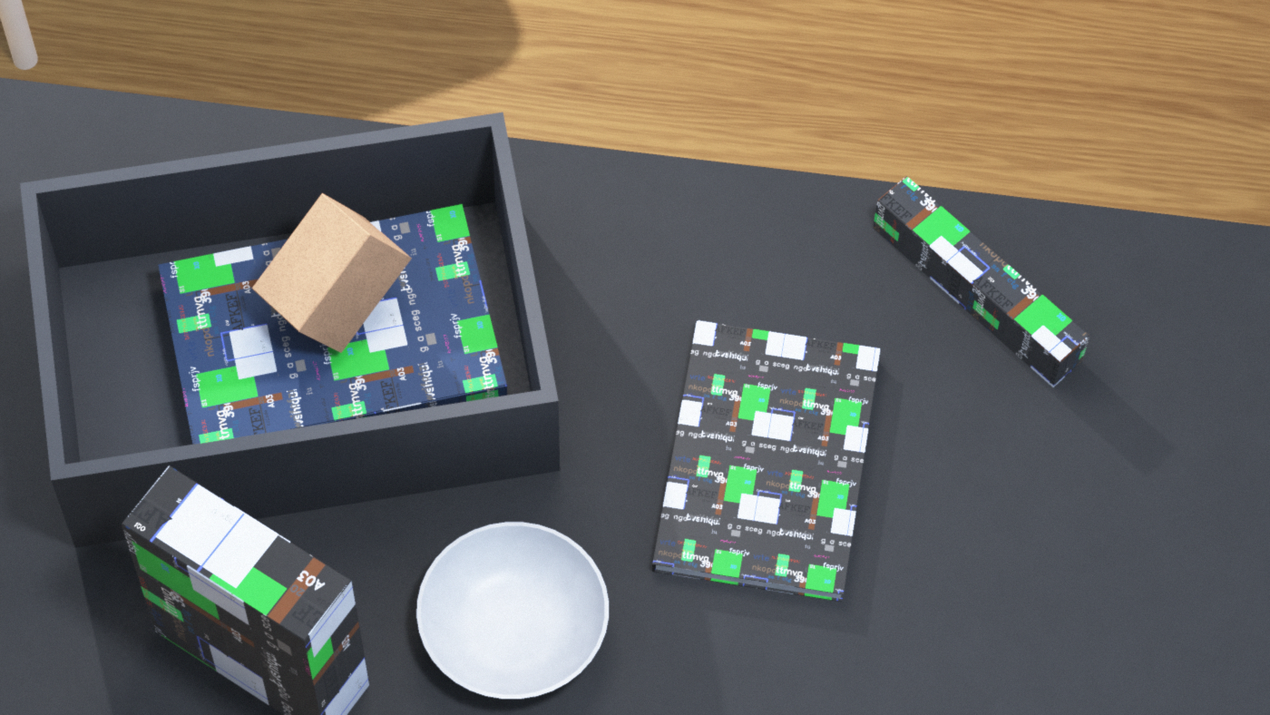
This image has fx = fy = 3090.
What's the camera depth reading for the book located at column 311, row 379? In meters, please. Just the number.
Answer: 2.42
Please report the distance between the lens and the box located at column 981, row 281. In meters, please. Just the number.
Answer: 2.46
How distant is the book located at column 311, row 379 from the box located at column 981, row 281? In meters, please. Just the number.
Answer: 0.53
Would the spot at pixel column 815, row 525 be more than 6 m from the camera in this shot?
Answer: Nope
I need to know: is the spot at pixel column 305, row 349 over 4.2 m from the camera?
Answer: Nope
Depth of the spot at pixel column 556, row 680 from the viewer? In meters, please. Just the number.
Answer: 2.32
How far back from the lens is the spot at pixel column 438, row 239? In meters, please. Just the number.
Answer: 2.48
